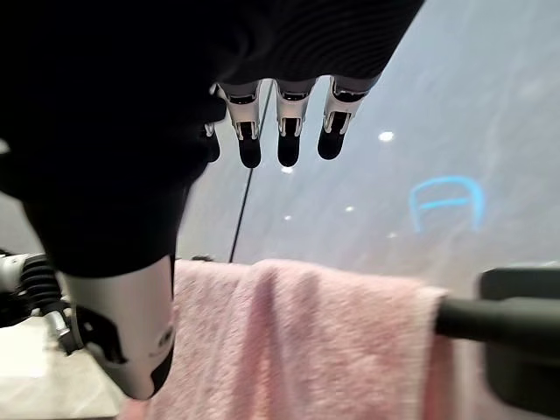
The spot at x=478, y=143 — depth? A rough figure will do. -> 25 centimeters.
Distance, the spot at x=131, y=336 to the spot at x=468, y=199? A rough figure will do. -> 27 centimeters.
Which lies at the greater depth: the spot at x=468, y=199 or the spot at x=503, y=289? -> The spot at x=468, y=199.
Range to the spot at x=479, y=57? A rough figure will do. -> 28 centimeters.
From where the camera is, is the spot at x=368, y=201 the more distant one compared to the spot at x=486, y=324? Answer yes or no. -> Yes.
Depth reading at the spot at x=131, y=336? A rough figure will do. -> 8 centimeters.
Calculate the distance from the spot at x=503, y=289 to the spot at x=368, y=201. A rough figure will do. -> 20 centimeters.
